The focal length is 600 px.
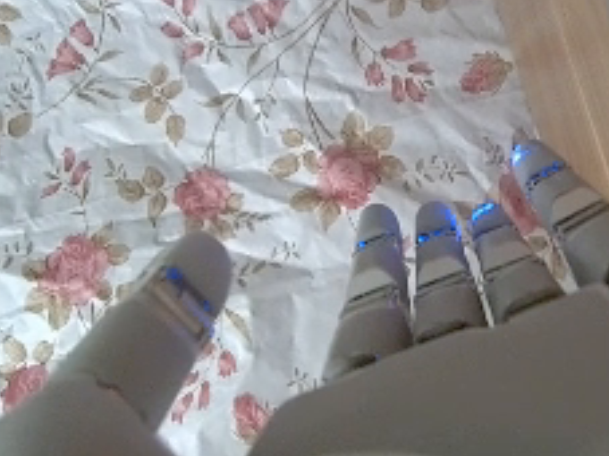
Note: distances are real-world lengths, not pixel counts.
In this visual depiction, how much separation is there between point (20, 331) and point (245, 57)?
28.0 centimetres

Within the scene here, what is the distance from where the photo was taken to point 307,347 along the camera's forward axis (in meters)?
0.503

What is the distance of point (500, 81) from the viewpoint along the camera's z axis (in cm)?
49.7

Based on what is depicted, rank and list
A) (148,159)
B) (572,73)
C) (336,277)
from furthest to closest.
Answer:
1. (148,159)
2. (336,277)
3. (572,73)

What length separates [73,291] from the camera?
543 mm

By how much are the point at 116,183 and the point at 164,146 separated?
4.9cm

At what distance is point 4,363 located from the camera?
22.45 inches

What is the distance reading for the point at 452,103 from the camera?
502mm

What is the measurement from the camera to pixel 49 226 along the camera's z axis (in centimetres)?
56.0

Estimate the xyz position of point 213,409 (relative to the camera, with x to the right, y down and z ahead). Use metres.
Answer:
(-0.067, 0.132, 0.511)

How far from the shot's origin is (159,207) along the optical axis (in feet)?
1.779

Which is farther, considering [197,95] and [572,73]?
[197,95]

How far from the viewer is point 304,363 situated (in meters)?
0.501

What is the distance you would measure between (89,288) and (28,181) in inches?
4.36

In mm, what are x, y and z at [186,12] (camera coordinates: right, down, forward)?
(-99, -177, 553)

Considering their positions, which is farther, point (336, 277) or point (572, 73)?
point (336, 277)

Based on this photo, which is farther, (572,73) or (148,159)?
(148,159)

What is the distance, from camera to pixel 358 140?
511 mm

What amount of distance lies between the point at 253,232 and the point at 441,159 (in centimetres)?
16.8

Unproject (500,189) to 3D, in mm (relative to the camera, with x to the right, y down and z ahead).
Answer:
(168, -30, 490)

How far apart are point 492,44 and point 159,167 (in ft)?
1.004

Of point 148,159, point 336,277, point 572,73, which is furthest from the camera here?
point 148,159

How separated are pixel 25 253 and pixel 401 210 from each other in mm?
316
